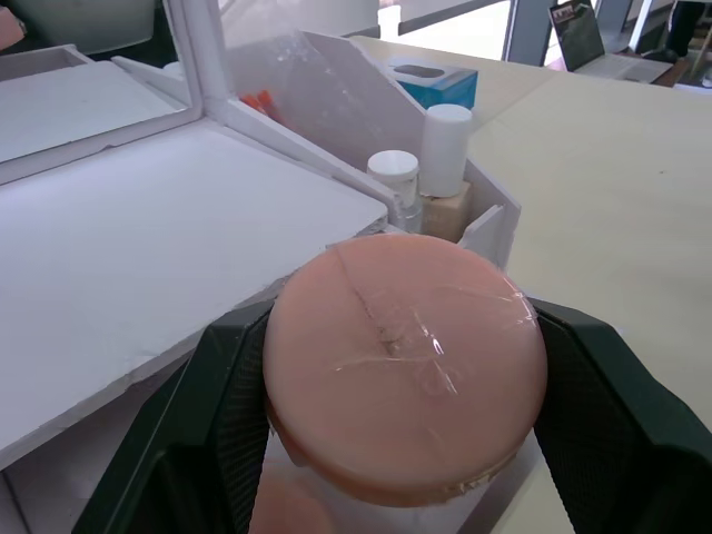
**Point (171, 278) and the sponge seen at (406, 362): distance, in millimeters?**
85 mm

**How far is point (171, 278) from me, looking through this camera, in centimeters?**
13.2 cm

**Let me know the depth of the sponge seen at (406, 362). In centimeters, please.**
7.9 cm

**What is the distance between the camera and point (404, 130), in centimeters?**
27.3 cm

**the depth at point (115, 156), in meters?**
0.189 m

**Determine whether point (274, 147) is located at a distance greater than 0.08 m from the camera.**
yes

